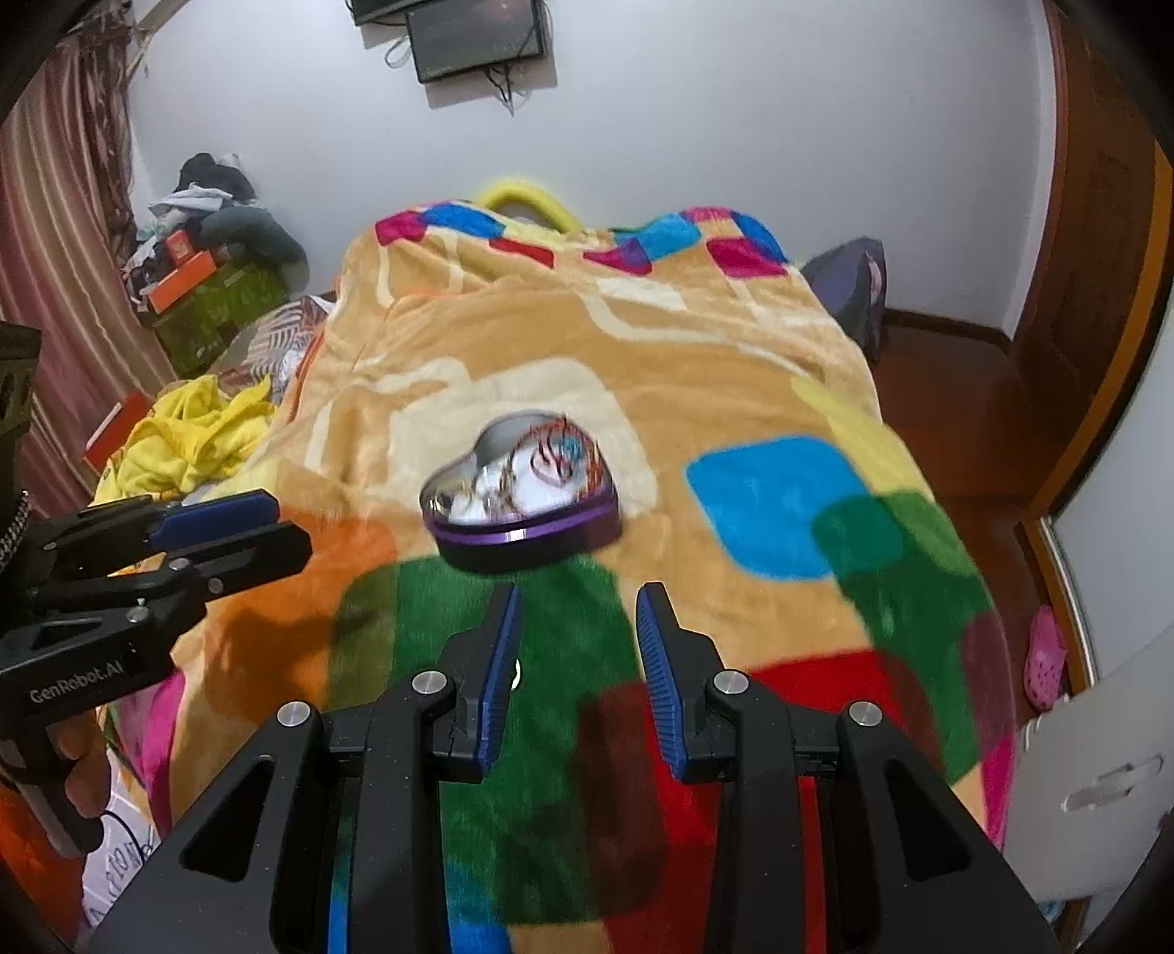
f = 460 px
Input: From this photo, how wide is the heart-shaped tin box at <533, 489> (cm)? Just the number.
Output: 9.5
